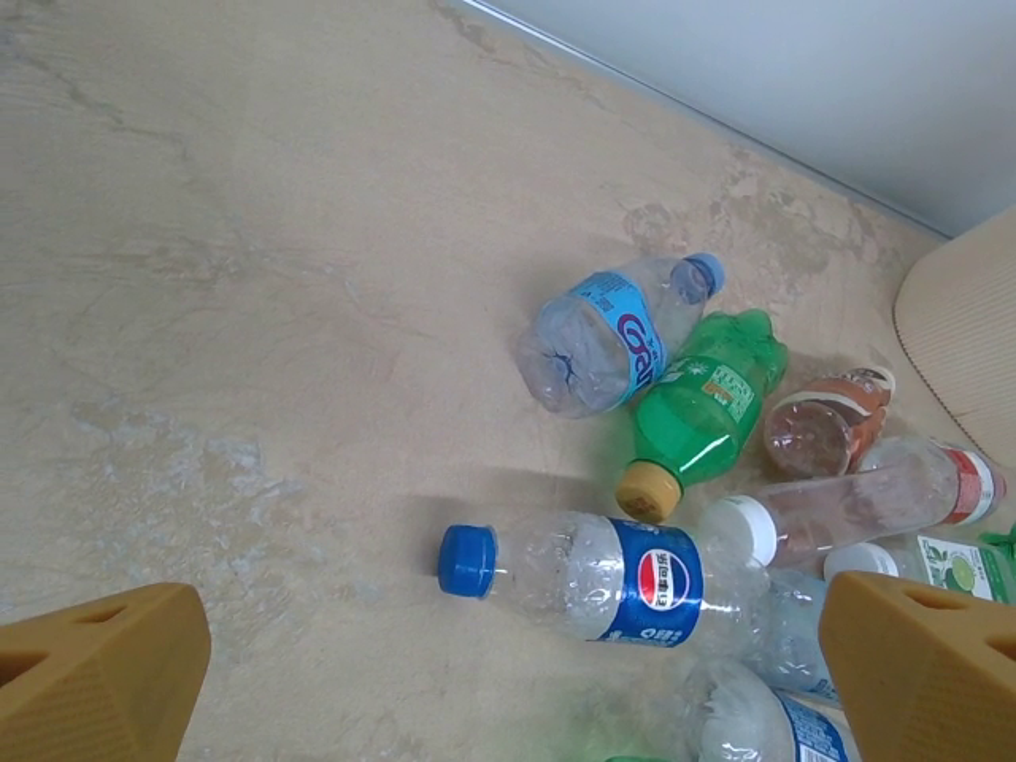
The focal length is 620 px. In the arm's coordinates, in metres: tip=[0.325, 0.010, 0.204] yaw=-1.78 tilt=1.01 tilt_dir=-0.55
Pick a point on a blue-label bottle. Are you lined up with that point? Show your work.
Blue-label bottle: at (619, 580)
Where the gripper would land, going straight down: (280, 653)
Offset right in the image: about 0.128 m
Offset up in the image: about 0.031 m
Image right, in the arm's axes = (cos(yaw), sin(yaw)) = (cos(-1.78), sin(-1.78)) = (-0.208, -0.978)
Image up, in the arm's axes = (-sin(yaw), cos(yaw)) = (0.978, -0.208)
Move = offset right * image right + offset up * image up = 0.128 * (-0.208, -0.978) + 0.031 * (0.978, -0.208) = (0.004, -0.132) m
Target = tip + move = (0.325, 0.010) + (0.004, -0.132) = (0.329, -0.122) m
Length of the move = sqrt(0.004^2 + (-0.132)^2) = 0.132 m
Lined up (within 0.02 m)? 0.132 >= 0.02, so no
